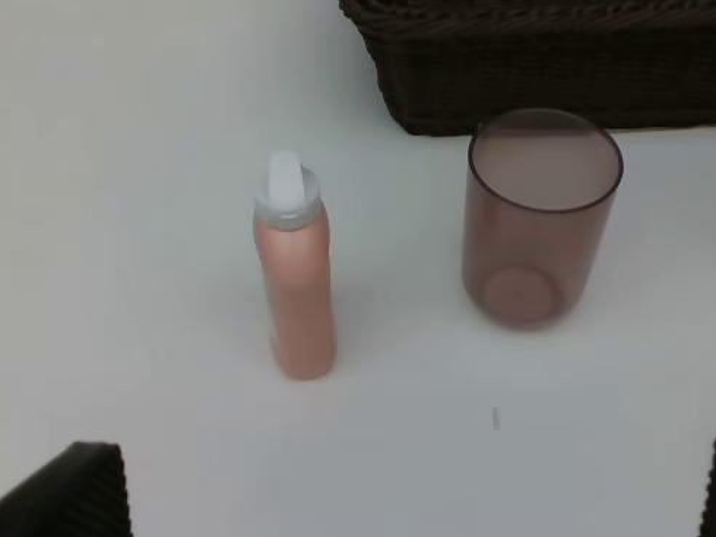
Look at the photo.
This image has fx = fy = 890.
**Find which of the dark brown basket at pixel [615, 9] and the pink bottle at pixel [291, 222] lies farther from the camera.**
The dark brown basket is deeper.

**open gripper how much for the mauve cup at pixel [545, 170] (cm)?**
About 6cm across.

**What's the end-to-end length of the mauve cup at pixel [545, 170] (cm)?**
Probably 11cm.

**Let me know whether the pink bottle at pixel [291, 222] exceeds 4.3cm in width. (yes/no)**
No

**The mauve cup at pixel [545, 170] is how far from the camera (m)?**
It's roughly 0.44m from the lens.

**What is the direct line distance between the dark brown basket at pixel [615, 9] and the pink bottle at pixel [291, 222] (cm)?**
Close to 22cm.

